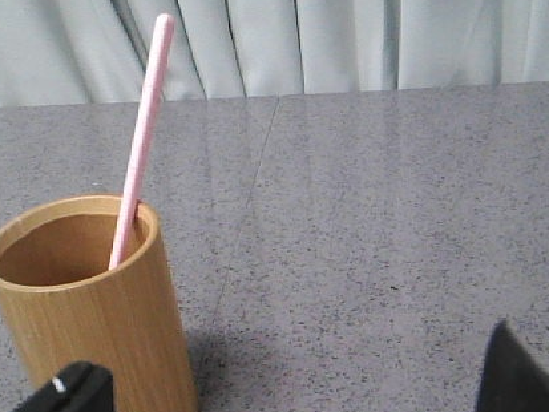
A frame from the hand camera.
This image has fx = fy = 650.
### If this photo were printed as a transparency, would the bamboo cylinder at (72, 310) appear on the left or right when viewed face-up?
left

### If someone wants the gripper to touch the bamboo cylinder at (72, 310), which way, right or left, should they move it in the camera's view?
left

